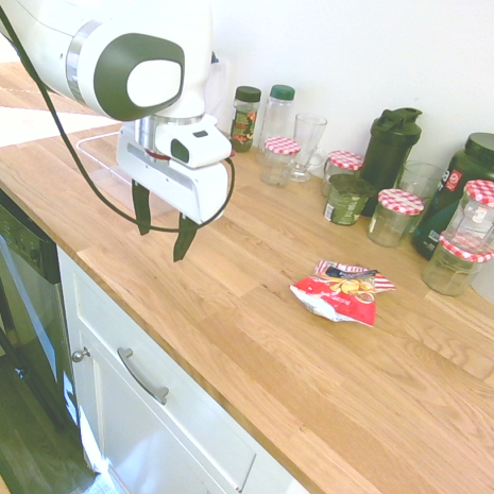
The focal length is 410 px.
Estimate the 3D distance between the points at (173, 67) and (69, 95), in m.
0.12
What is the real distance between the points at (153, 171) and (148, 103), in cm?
15.8
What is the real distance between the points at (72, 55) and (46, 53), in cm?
4.6
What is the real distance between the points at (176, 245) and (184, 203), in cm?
8.2
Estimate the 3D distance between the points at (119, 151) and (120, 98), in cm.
21.8
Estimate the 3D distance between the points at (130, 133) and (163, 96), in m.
0.16
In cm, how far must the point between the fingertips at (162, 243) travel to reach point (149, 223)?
4.3
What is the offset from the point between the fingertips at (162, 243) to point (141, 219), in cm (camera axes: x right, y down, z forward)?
-3.2, -3.9, -0.1
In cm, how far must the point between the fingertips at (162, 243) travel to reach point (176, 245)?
5.3
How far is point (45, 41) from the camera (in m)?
0.43
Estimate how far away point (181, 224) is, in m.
0.58
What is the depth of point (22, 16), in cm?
41.0
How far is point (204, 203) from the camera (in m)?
0.51
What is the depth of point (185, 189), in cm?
53.3
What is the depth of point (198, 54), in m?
0.46
